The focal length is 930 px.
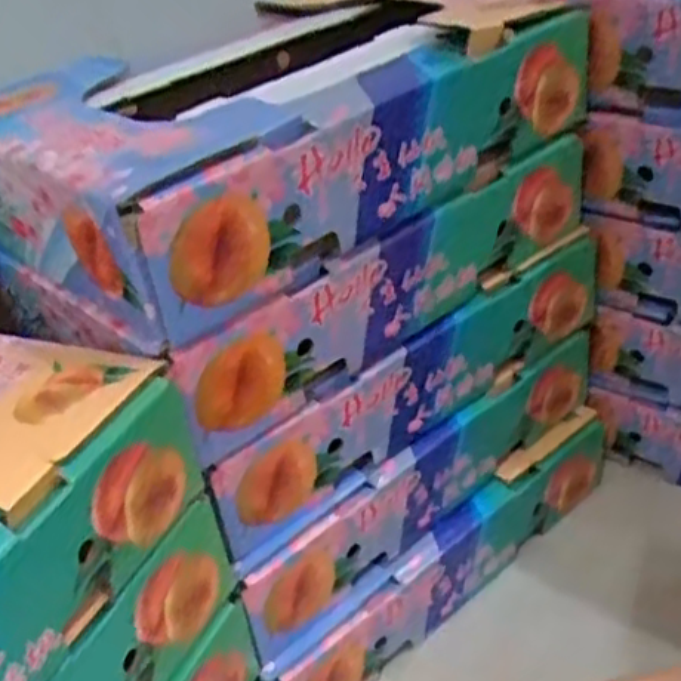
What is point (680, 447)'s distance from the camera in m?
0.870

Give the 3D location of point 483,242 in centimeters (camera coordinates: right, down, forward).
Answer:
(10.8, -7.4, 70.1)

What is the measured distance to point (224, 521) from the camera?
24.67 inches

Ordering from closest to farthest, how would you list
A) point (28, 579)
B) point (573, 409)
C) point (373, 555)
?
1. point (28, 579)
2. point (373, 555)
3. point (573, 409)

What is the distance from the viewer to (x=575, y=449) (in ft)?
2.918

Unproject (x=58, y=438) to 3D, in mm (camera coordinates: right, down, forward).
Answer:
(-143, 50, 479)

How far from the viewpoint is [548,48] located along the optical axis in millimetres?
641

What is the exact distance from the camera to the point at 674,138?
0.684m

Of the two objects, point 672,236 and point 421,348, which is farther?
point 672,236

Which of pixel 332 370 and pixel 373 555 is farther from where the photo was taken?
pixel 373 555

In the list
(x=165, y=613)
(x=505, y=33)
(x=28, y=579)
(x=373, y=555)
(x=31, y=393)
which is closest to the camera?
(x=28, y=579)

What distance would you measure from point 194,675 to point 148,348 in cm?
23.0

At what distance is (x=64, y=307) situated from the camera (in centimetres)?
63.0

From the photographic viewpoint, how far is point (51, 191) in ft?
1.796

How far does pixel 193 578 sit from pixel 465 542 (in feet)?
0.938

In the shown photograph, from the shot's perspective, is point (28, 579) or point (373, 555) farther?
point (373, 555)

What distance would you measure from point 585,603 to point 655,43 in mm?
456

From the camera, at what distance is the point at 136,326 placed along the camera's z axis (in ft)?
1.814

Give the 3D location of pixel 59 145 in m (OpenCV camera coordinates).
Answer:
(-0.166, -0.115, 0.564)

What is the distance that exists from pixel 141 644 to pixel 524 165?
425 millimetres

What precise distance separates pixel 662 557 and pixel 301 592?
0.301 metres

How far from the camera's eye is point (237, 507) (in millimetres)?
633

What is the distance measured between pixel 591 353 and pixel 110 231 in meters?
0.529
